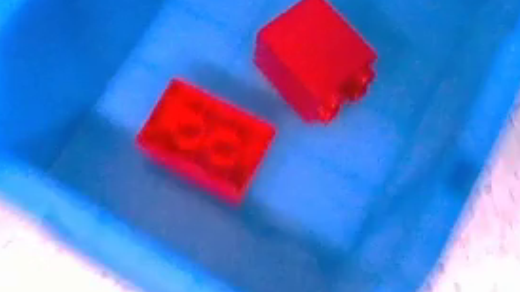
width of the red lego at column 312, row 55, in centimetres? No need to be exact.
5

